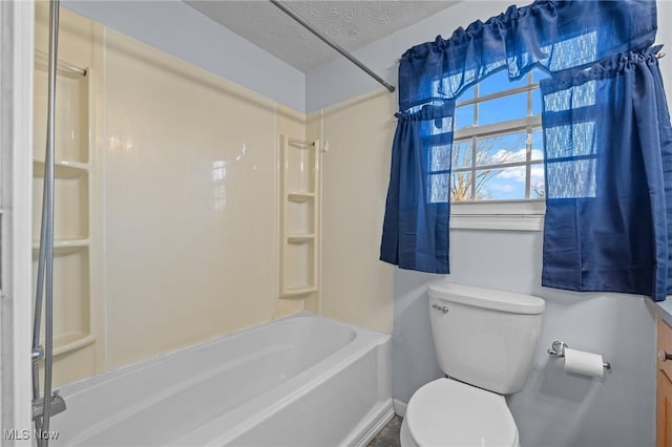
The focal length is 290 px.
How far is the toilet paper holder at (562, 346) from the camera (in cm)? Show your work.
Edges: (551, 346), (610, 368)
Real size ≈ 26.6 cm
Size in the image = √((610 - 551)² + (368 - 346)²) = 63 px
Depth = focal length × real size / size in the image = 290 × 26.6 / 63 = 122.4 cm
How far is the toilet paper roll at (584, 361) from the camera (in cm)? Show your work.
Edges: (563, 359), (605, 368)
Real size ≈ 16.4 cm
Size in the image = √((605 - 563)² + (368 - 359)²) = 43 px
Depth = focal length × real size / size in the image = 290 × 16.4 / 43 = 110.6 cm
